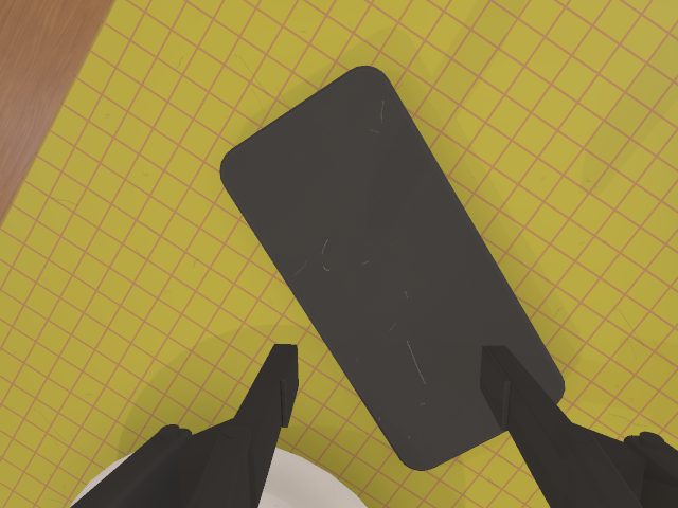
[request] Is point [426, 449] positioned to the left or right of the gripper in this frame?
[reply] right
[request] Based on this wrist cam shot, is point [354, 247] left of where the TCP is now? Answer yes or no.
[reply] yes
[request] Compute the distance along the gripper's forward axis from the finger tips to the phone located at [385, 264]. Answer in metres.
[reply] 0.028 metres
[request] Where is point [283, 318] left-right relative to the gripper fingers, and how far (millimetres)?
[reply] 43 millimetres left
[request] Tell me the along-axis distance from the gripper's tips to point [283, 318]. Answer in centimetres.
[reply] 3.6 centimetres
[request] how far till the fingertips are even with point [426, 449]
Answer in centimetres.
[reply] 2.3 centimetres
